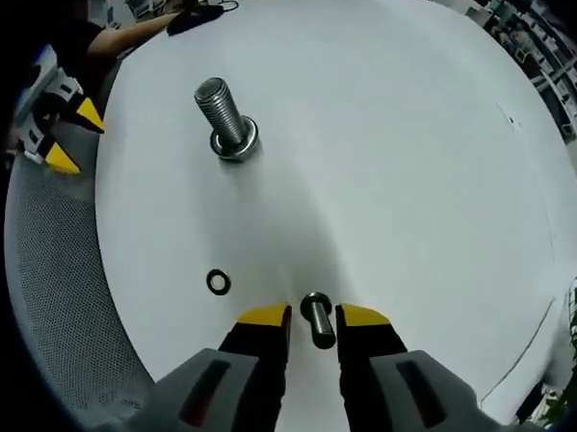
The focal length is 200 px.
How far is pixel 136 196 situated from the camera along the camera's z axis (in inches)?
6.18

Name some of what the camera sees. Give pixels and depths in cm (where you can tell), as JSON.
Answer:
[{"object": "round white desk", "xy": [388, 161], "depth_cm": 14.4}, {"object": "short silver bolt", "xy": [318, 319]}, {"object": "upright grey threaded steel stud", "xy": [222, 117], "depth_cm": 10.6}, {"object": "small dark ring-shaped washer", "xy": [218, 282]}]

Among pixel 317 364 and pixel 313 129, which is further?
pixel 313 129

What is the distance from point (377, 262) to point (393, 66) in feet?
0.710

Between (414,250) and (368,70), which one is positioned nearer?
(414,250)

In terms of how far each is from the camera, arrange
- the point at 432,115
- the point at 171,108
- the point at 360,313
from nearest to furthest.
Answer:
the point at 360,313 < the point at 432,115 < the point at 171,108

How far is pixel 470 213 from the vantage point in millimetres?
131

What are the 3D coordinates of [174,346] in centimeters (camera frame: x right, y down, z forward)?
(-10.3, 11.4, 13.1)

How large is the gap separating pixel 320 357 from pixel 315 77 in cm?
24.5

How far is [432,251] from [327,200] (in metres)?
0.094

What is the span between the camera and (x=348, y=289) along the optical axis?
131mm

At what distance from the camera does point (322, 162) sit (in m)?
0.148

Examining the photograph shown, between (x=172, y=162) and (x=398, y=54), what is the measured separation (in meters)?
0.289

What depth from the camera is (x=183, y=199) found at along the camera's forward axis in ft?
0.497

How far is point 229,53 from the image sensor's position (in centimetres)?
18.3

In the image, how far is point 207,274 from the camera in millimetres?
139

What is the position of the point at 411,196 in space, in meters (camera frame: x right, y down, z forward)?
(0.096, -0.015, 0.138)

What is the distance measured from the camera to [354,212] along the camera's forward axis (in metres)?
0.140
